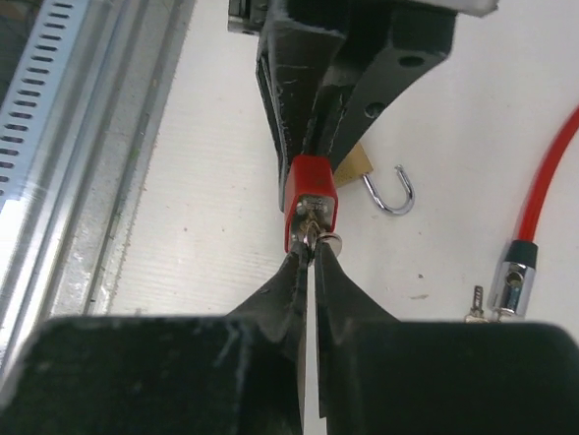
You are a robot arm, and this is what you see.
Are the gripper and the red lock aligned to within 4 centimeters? Yep.
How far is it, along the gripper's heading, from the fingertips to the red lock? Around 1.4 centimeters.
